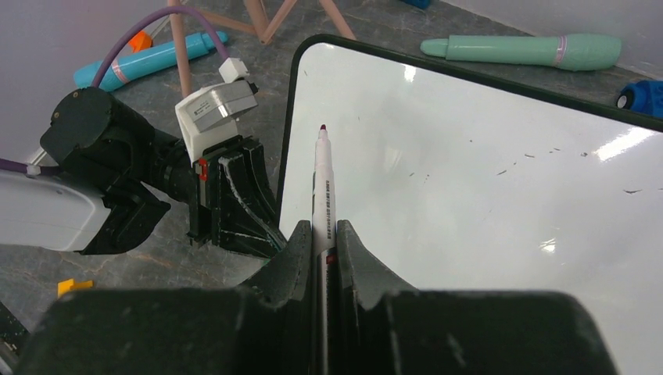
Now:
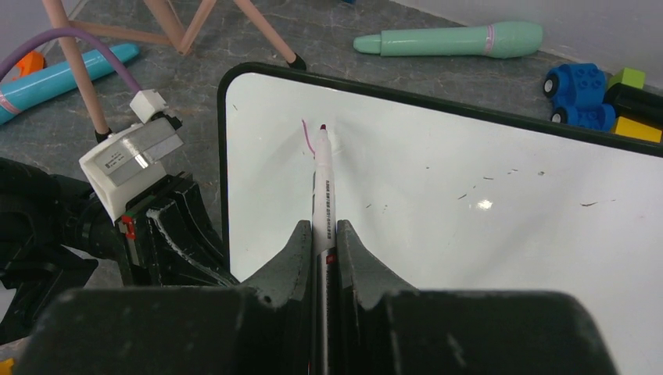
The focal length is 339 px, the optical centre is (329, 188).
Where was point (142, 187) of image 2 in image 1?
[218, 140]
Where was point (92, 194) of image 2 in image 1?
[177, 142]
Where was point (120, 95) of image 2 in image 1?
[206, 75]
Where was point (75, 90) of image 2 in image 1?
[172, 67]
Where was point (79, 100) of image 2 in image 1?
[173, 76]
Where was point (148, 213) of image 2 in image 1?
[220, 160]
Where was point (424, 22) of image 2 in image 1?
[494, 31]
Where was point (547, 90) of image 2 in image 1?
[620, 106]
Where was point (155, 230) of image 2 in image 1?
[223, 176]
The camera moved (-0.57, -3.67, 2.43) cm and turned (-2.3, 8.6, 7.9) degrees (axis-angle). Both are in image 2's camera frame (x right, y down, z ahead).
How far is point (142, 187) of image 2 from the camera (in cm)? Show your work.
Same point in image 1: (218, 140)
Lens distortion: small
With the camera's turn undone = (218, 140) rotated by (2.3, -8.6, -7.9) degrees = (150, 143)
Parallax in y = 143 - 187 = -44 px
Pixels from centre = 143 - 188 = -45 px
Depth = (focal length × move down - pixels from centre × move ahead) / parallax = (339 × (-3.67) - (-45) × 2.43) / (-44) = (-1244.13 - (-109.35)) / (-44) = -1134.78 / (-44) = 25.8 cm
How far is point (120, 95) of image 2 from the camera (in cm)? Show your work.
Same point in image 1: (206, 75)
Lens distortion: small
With the camera's turn undone = (206, 75) rotated by (2.3, -8.6, -7.9) degrees = (125, 74)
Parallax in y = 74 - 95 = -21 px
Pixels from centre = 74 - 188 = -114 px
Depth = (focal length × move down - pixels from centre × move ahead) / parallax = (339 × (-3.67) - (-114) × 2.43) / (-21) = (-1244.13 - (-277.02)) / (-21) = -967.11 / (-21) = 46.1 cm
